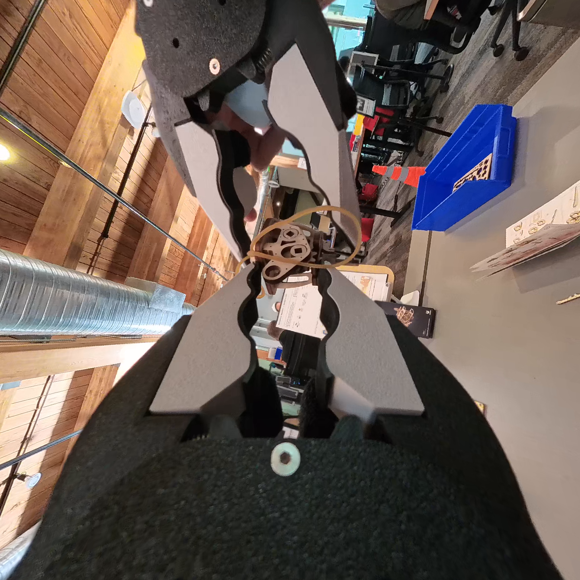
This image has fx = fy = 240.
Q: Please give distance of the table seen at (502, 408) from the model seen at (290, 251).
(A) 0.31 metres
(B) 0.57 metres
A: B
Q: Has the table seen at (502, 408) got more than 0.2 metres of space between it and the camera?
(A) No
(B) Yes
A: B
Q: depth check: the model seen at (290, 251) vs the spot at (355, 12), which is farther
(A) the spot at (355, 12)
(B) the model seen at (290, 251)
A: A
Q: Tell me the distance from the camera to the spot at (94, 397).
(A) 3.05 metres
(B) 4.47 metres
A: A
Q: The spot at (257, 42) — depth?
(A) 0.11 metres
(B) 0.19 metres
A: A
